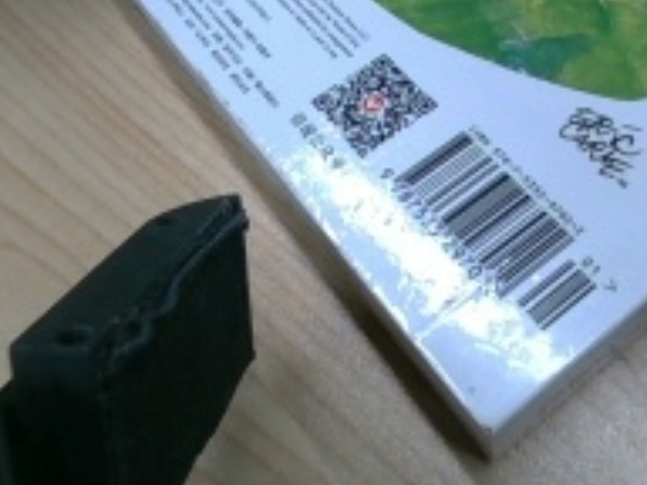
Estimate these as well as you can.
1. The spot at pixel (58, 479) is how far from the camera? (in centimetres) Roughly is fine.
7 centimetres
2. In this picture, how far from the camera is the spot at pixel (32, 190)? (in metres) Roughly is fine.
0.14 metres
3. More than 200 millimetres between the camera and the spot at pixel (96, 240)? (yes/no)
No
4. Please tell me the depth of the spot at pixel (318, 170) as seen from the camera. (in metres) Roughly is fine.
0.11 metres
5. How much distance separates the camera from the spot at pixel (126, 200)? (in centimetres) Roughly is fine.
13 centimetres
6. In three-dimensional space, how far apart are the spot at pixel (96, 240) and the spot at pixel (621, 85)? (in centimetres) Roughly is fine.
9 centimetres
